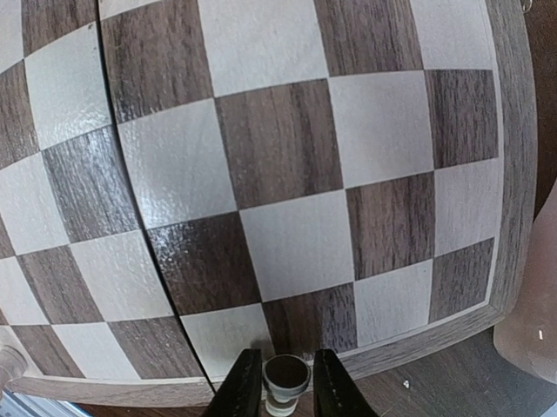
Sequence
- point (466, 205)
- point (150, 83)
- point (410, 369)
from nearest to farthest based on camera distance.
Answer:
point (150, 83), point (466, 205), point (410, 369)

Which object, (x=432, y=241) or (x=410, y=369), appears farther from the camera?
(x=410, y=369)

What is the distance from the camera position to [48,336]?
8.6 centimetres

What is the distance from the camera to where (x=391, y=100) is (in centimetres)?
7.5

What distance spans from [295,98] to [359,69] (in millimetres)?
19

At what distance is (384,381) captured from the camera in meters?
0.144

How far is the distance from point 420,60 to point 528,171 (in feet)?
0.212

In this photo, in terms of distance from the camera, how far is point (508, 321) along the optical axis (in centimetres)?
12.9

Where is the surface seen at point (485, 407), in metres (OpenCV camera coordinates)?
(0.185, 0.184, 0.182)

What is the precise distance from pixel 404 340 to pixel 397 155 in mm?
72

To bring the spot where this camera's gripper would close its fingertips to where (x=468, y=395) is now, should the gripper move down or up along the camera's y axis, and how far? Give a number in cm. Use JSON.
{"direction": "down", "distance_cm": 9.5}

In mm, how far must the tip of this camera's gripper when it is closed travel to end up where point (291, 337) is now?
10

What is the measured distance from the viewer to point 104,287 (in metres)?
0.082

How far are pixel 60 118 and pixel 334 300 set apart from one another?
101mm

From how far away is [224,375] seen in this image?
96 millimetres

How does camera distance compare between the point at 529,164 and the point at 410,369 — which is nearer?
the point at 529,164

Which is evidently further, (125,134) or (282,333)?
(282,333)

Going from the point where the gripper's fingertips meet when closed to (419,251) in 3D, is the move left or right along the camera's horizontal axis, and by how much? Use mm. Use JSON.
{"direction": "right", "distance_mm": 43}

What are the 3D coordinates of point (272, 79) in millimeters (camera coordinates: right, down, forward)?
(-2, -32, 70)

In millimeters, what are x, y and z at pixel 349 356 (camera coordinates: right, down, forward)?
(25, 57, 100)

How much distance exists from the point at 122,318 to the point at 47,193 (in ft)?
0.158

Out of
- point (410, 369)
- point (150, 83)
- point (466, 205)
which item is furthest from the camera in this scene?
point (410, 369)

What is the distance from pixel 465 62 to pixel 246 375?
11.6 cm

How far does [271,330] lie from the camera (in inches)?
3.61

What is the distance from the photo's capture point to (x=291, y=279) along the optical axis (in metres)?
0.087

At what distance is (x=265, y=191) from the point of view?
0.078m

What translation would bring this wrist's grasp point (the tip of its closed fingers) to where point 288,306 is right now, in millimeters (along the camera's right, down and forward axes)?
(0, -23, -3)
